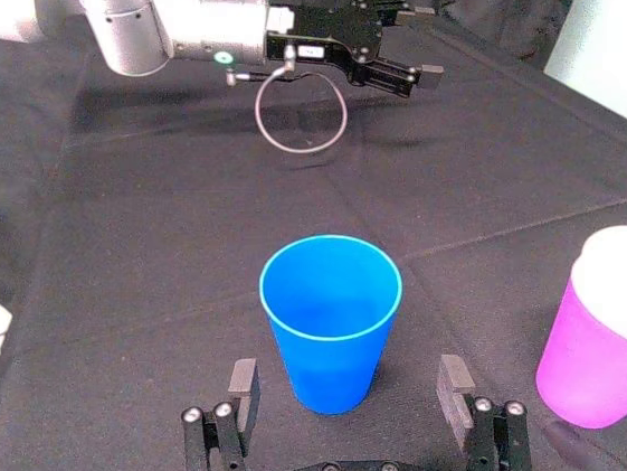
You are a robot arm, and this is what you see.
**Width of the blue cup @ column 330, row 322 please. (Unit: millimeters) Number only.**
58

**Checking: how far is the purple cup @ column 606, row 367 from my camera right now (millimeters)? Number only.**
190

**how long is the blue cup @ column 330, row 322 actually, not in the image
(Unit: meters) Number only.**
0.088

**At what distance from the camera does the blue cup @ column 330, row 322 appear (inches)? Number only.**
10.0

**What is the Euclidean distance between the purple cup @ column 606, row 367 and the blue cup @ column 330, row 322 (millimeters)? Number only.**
135

